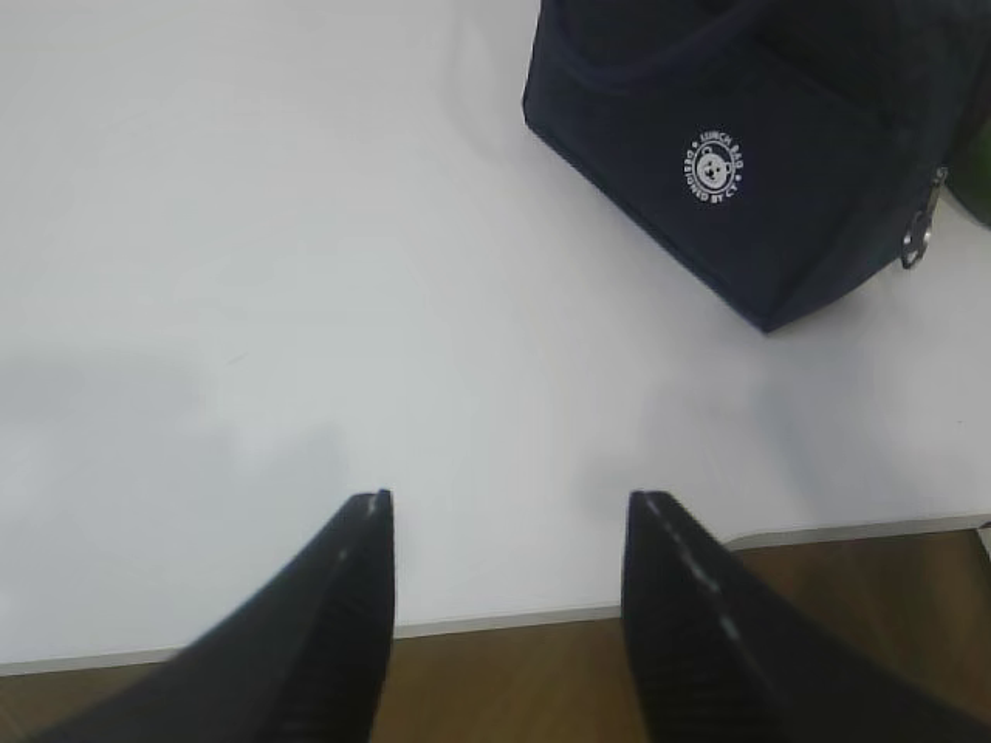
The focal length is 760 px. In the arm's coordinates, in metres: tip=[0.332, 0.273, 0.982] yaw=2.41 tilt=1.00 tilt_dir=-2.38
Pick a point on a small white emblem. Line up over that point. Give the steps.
Small white emblem: at (714, 161)
Where the gripper would land: below the picture
Gap right in the picture ≈ 0.103 m
Gap up in the picture ≈ 0.222 m
Picture right, in the arm's axes = (cos(yaw), sin(yaw)) = (cos(2.41), sin(2.41)) = (-0.744, 0.668)
Picture up, in the arm's axes = (-sin(yaw), cos(yaw)) = (-0.668, -0.744)
Move = gap right * picture right + gap up * picture up = 0.103 * (-0.744, 0.668) + 0.222 * (-0.668, -0.744) = (-0.225, -0.096) m
Goal = tip + move = (0.332, 0.273) + (-0.225, -0.096) = (0.107, 0.177) m
Length of the move = sqrt((-0.225)^2 + (-0.096)^2) = 0.245 m
Lined up before moving (within 0.02 m)? 0.245 >= 0.02, so no
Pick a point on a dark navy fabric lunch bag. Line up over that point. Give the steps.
Dark navy fabric lunch bag: at (771, 135)
Where the gripper would land: below the picture
Gap right in the picture ≈ 0.115 m
Gap up in the picture ≈ 0.208 m
Picture right, in the arm's axes = (cos(yaw), sin(yaw)) = (cos(2.41), sin(2.41)) = (-0.744, 0.668)
Picture up, in the arm's axes = (-sin(yaw), cos(yaw)) = (-0.668, -0.744)
Move = gap right * picture right + gap up * picture up = 0.115 * (-0.744, 0.668) + 0.208 * (-0.668, -0.744) = (-0.225, -0.078) m
Goal = tip + move = (0.332, 0.273) + (-0.225, -0.078) = (0.107, 0.195) m
Length of the move = sqrt((-0.225)^2 + (-0.078)^2) = 0.238 m
Lined up before moving (within 0.02 m)? 0.238 >= 0.02, so no
